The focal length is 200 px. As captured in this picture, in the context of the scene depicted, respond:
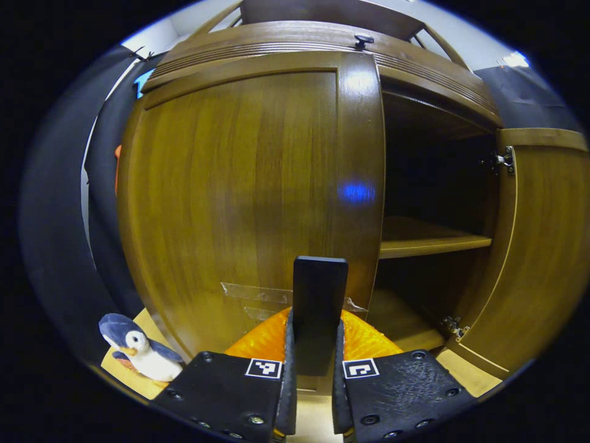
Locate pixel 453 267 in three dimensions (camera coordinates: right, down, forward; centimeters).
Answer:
(31.6, 10.6, 29.0)

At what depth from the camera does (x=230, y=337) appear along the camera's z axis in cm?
19.4

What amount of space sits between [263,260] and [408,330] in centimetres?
39.8

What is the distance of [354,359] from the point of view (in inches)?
2.71

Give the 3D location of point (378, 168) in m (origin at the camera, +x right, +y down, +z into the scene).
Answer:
(0.064, -0.047, 0.138)

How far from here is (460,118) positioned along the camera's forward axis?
16.3 centimetres

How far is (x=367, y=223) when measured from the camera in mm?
147

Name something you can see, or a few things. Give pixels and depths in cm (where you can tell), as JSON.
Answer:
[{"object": "penguin toy", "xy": [141, 354]}, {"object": "shelf", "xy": [429, 240], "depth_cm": 21.1}, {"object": "knob", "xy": [363, 40]}]

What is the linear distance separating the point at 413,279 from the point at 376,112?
48.2 cm

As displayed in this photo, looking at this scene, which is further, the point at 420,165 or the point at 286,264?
the point at 420,165

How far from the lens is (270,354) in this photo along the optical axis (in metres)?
0.08

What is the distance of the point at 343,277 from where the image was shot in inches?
4.21

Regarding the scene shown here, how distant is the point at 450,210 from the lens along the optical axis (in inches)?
11.79

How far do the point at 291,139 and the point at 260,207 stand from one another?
2.56 inches

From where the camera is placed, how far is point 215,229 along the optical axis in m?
0.16

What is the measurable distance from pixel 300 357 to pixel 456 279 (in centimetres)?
35.3

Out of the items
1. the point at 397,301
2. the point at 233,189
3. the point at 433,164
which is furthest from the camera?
the point at 397,301

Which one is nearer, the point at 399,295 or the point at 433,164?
the point at 433,164
